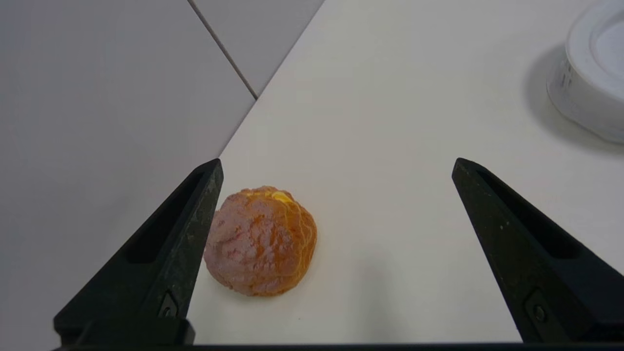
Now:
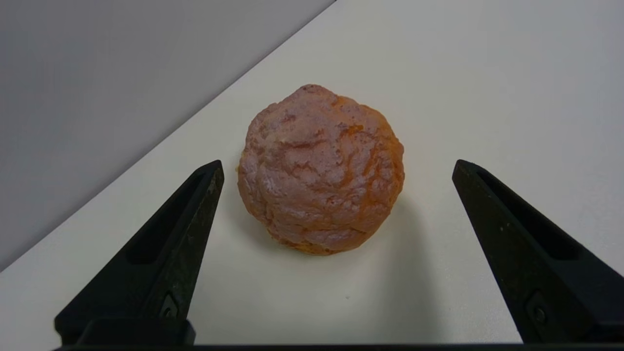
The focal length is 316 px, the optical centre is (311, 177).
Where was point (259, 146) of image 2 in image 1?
[208, 244]
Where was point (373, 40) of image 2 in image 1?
[287, 122]
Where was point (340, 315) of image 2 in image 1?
[299, 333]
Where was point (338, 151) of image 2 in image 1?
[250, 237]
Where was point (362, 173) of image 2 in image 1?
[270, 244]
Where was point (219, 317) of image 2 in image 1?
out of view
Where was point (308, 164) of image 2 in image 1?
[235, 249]
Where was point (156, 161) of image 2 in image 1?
hidden
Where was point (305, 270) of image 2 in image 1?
[271, 308]
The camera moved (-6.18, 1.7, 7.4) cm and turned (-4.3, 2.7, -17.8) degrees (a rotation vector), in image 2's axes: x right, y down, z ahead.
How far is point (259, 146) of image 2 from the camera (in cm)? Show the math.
In image 1: (208, 244)
Lens distortion: small
Without the rotation = (208, 244) rotated by (4.3, -2.7, 17.8) degrees = (180, 184)
Disparity in x = 180 - 259 = -79 px
Pixels from centre = 180 - 311 = -131 px
Depth = (focal length * move right - pixels from centre * move ahead) / disparity = (316 * (-6.18) - (-131) * 7.4) / (-79) = (-1952.88 - (-969.4)) / (-79) = -983.48 / (-79) = 12.4 cm
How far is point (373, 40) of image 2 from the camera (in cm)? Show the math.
In image 1: (287, 122)
Lens distortion: small
Without the rotation = (287, 122) rotated by (4.3, -2.7, 17.8) degrees = (294, 90)
Disparity in x = 294 - 373 = -79 px
Pixels from centre = 294 - 311 = -17 px
Depth = (focal length * move right - pixels from centre * move ahead) / disparity = (316 * (-6.18) - (-17) * 7.4) / (-79) = (-1952.88 - (-125.8)) / (-79) = -1827.08 / (-79) = 23.1 cm
